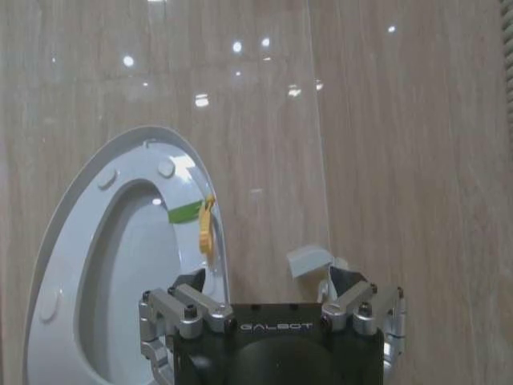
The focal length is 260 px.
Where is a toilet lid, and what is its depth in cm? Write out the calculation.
Location: (113, 246)
Edges: (38, 255), (224, 255)
Apparent size = 224 − 38 = 186 px
Physical size ≈ 37.2 cm
Distance = focal length × physical size / apparent size = 260 × 37.2 / 186 = 52.0 cm
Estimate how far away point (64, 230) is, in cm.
52.9
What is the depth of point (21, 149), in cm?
84.7
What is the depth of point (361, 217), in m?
0.59
